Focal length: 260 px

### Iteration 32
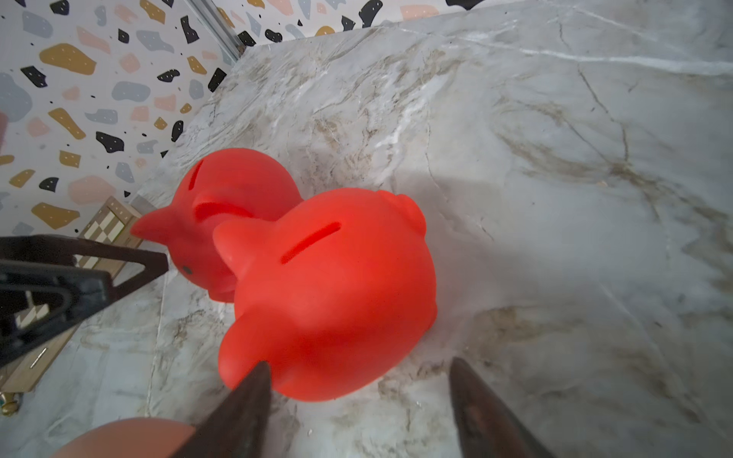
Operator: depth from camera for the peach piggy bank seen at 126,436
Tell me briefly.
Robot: Depth: 15.4 cm.
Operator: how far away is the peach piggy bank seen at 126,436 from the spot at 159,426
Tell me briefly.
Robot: Straight line: 1.8 cm.
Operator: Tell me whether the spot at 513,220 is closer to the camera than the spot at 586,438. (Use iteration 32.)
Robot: no

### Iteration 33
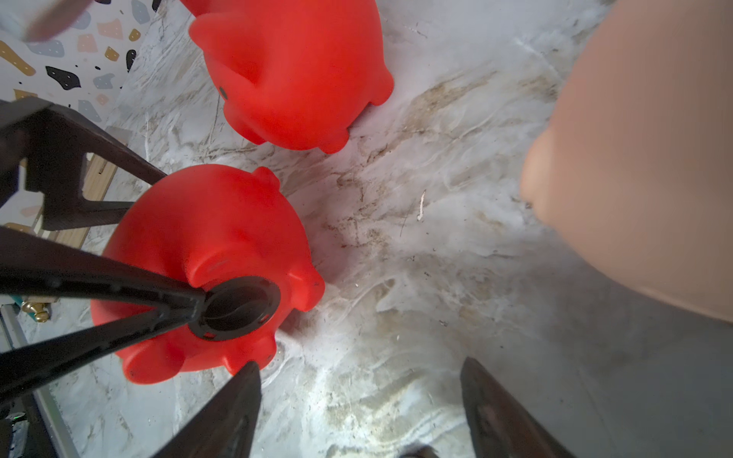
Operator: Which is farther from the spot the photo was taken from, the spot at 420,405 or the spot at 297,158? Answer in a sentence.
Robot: My answer is the spot at 297,158.
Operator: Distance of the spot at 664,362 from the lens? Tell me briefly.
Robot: 10.4 cm from the camera.

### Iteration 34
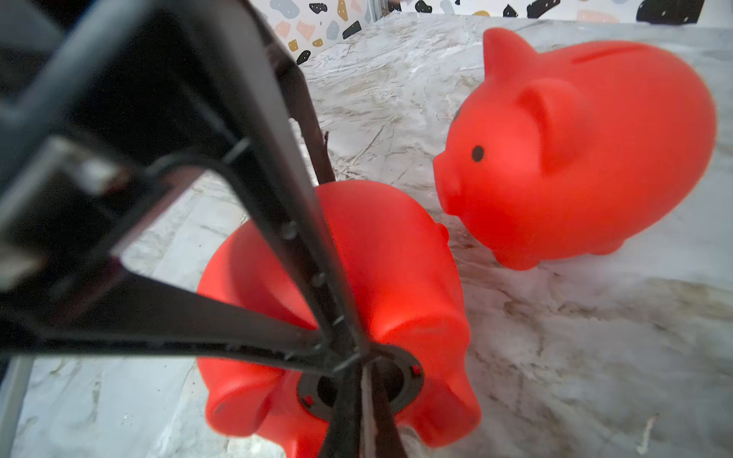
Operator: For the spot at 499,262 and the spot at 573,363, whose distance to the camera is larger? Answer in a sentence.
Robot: The spot at 499,262 is further.
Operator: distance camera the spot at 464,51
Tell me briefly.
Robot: 37.8 cm or so.
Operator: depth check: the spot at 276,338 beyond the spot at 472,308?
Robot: no
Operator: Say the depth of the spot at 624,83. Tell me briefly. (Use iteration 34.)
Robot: Depth: 10.1 cm.

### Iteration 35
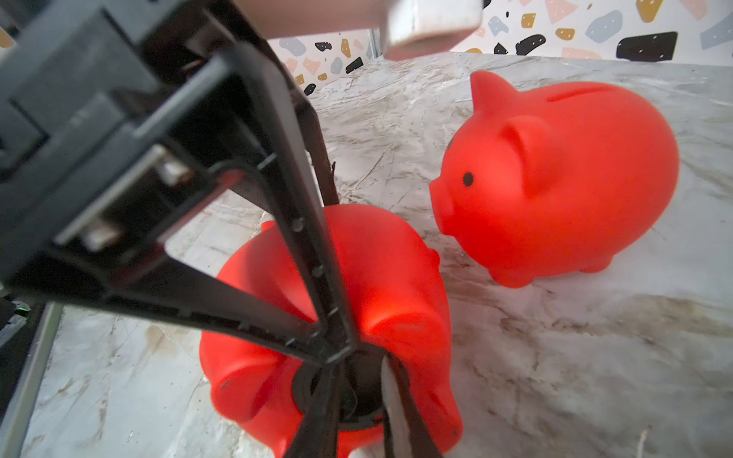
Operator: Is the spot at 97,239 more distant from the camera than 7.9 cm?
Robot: no
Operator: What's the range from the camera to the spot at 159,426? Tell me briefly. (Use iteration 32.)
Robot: About 16.9 cm from the camera.
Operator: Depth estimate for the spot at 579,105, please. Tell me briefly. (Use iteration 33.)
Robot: Estimated at 7.8 cm.
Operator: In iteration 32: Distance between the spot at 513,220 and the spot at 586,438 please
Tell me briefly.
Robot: About 11.8 cm apart.
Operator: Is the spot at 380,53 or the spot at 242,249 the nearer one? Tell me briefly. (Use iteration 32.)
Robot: Going with the spot at 242,249.
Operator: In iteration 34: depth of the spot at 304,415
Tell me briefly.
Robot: Maybe 10.0 cm.
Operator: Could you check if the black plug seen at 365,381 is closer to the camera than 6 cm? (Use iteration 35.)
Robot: no
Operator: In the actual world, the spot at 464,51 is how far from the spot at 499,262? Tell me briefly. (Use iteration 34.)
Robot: Approximately 33.9 cm.
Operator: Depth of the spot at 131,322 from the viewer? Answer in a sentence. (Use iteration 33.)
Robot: It's about 10.1 cm away.
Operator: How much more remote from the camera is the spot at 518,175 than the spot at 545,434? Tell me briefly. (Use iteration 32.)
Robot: About 6.6 cm further away.
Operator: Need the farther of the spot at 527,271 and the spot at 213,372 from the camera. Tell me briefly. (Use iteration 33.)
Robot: the spot at 213,372
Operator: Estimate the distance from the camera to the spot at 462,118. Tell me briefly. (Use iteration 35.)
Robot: Estimated at 33.8 cm.
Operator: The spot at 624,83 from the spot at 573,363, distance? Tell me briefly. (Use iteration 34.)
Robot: Looks like 12.2 cm.
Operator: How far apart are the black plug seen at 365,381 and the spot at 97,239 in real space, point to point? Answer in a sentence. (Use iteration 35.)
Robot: That's roughly 9.0 cm.
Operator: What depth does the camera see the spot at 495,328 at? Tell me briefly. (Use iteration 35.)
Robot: Close to 16.1 cm.
